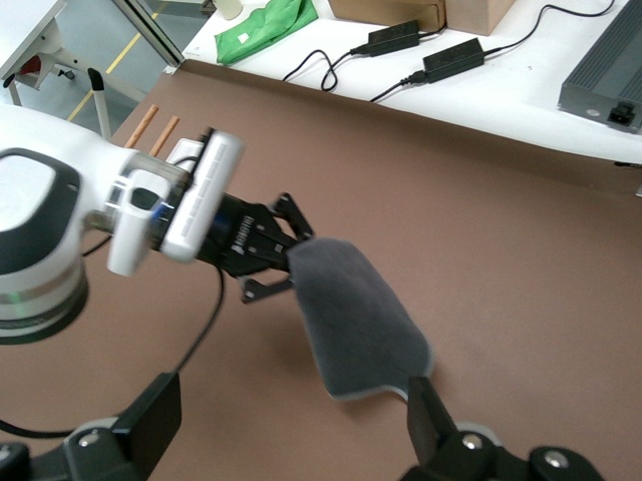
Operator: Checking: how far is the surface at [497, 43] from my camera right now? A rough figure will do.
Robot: 76 cm, roughly.
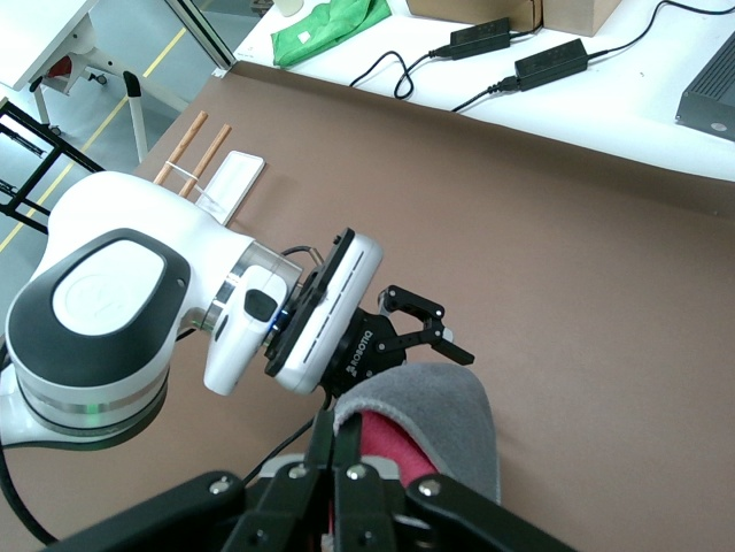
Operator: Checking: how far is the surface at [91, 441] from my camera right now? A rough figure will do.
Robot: 32 cm, roughly.
